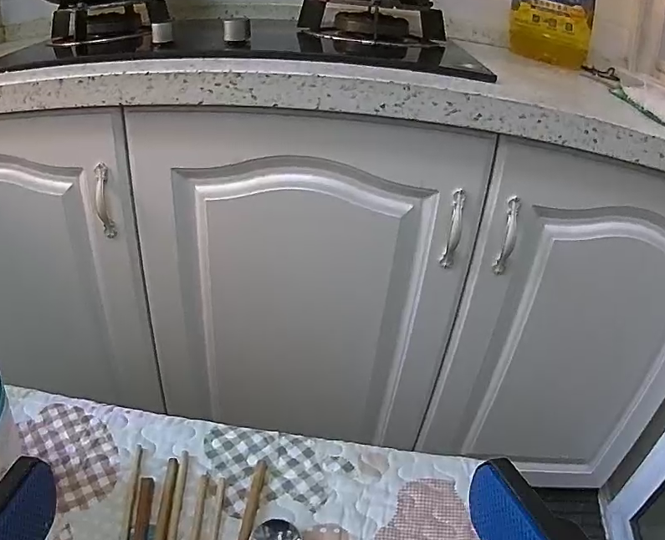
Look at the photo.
In this picture, how far from the camera is the spot at (471,402), in millimeters?
=> 802mm
Is the spot at (145,443) or the spot at (474,308) the nearer one?
=> the spot at (145,443)
Would the spot at (437,123) be farther from the viewpoint than the spot at (441,217)? True or false?
=> false
